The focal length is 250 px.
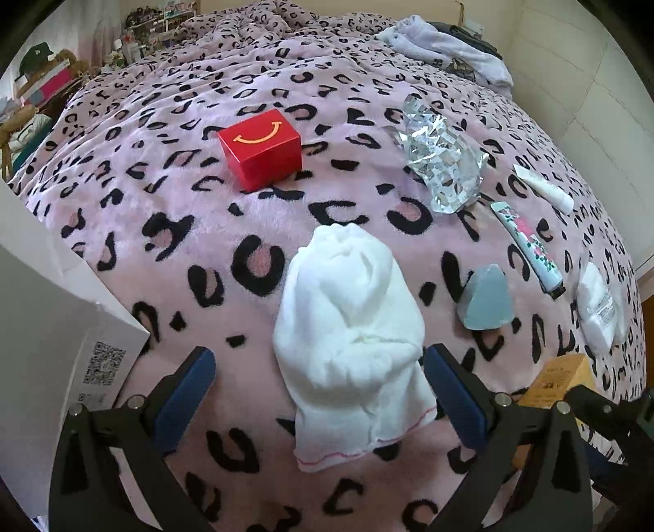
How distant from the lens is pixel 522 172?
0.752 feet

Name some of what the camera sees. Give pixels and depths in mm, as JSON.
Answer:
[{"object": "white towel", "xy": [348, 327], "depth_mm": 90}]

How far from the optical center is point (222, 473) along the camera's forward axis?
98mm

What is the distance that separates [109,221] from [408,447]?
0.270 metres

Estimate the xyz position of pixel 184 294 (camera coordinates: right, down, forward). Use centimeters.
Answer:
(-8.2, 1.2, 13.7)

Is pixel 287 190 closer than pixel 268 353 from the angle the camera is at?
No

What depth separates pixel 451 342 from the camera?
0.137 m

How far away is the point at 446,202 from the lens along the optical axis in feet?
0.520

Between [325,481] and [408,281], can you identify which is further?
[408,281]

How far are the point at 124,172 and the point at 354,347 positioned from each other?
260 mm

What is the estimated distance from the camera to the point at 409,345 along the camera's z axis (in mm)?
93

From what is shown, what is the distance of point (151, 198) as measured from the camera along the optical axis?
0.544ft

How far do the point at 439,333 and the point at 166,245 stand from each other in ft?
0.609

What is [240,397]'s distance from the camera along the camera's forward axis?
11.7cm

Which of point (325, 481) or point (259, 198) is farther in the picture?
point (259, 198)

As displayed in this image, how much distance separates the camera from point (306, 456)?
102 millimetres

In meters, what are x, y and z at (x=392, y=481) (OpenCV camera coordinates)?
(0.041, 0.117, 0.103)

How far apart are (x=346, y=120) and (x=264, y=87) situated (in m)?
0.125
